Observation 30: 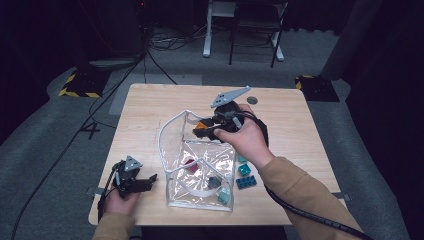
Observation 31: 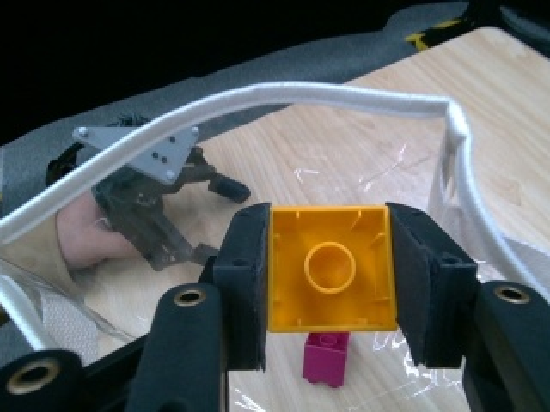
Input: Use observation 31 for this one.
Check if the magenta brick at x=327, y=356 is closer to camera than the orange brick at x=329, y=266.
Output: No.
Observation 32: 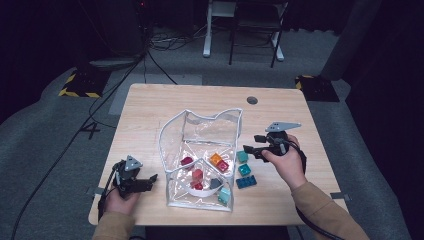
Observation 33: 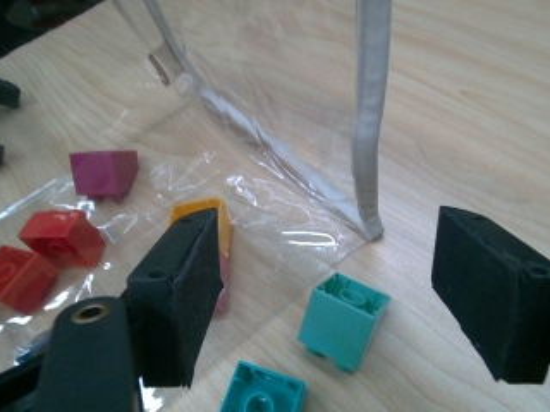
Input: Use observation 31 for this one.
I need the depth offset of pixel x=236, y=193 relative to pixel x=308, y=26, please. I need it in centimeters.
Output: -88.7 cm.
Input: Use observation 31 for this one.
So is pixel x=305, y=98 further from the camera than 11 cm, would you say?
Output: Yes.
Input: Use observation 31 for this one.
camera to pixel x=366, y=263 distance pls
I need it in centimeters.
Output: 9.8 cm.
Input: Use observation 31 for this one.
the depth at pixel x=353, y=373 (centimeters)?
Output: 28.7 cm.
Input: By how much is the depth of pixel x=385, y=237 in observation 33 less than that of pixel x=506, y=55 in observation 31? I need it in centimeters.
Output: 24.7 cm.
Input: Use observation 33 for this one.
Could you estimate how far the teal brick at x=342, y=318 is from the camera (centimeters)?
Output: 16.6 cm.
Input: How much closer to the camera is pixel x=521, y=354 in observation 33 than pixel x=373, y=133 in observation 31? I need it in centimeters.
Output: 35.5 cm.
